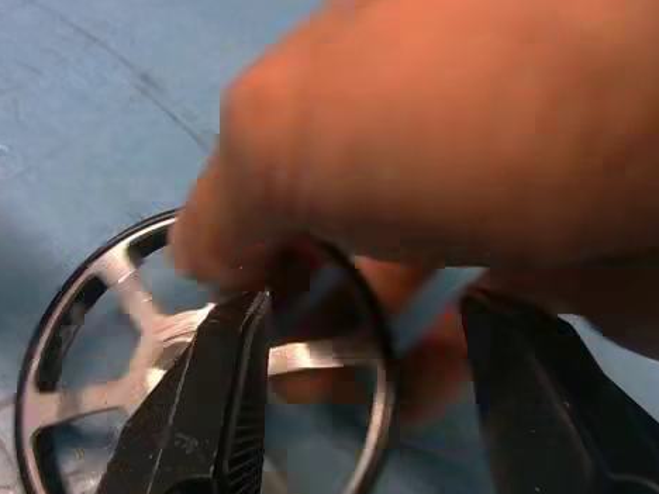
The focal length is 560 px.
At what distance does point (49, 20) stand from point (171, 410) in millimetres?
223

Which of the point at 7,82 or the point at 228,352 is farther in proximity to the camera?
the point at 7,82

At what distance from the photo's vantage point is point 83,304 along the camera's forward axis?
0.475 ft

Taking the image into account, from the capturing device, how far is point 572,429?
0.210 ft

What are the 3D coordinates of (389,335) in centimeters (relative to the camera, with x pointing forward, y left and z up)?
(10.1, -1.1, -1.6)

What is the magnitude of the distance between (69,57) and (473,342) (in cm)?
20.3

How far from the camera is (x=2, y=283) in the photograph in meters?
0.15

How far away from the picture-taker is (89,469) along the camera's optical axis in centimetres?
12.8

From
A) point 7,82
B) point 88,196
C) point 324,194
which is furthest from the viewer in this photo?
point 7,82

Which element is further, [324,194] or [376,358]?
[376,358]

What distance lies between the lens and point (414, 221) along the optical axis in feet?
0.20

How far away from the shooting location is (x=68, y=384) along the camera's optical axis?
138mm

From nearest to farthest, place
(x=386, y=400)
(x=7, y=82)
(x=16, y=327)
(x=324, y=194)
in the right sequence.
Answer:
(x=324, y=194) < (x=386, y=400) < (x=16, y=327) < (x=7, y=82)

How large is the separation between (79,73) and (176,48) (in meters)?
0.04

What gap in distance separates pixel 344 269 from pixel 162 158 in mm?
109

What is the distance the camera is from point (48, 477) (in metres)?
0.12

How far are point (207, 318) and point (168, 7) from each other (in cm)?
21.2

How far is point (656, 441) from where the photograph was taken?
0.06 meters

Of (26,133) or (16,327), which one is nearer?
(16,327)

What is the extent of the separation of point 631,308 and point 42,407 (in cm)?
12.5

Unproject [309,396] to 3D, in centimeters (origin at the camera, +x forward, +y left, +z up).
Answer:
(11.7, 0.4, -3.2)

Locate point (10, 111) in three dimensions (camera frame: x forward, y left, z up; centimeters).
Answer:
(19.5, 11.7, 5.0)

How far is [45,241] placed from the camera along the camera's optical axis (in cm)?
16.2
